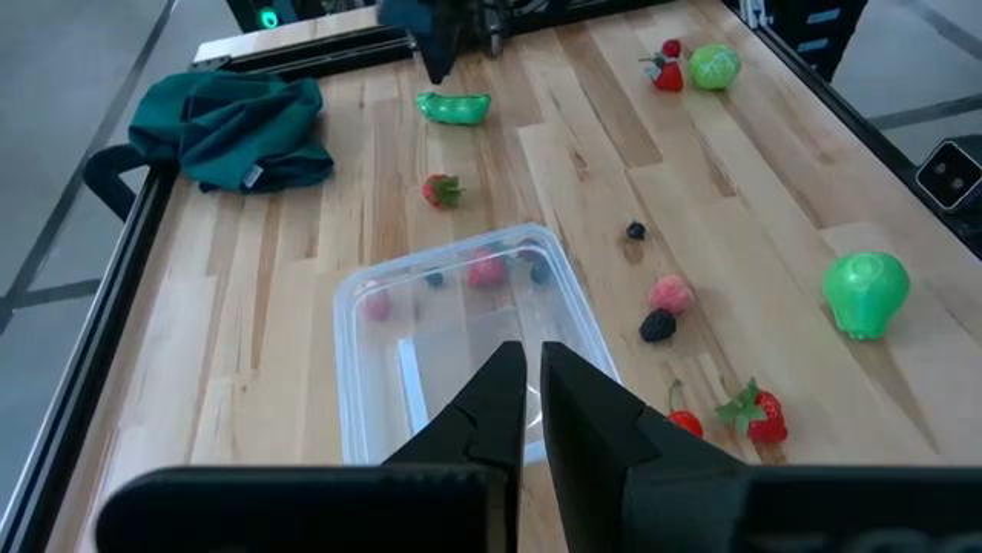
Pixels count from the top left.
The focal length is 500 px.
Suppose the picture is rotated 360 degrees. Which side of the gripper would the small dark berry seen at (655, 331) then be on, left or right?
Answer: Right.
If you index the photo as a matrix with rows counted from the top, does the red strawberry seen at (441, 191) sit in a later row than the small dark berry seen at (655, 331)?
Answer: No.
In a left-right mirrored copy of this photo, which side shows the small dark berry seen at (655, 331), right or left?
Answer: Left.
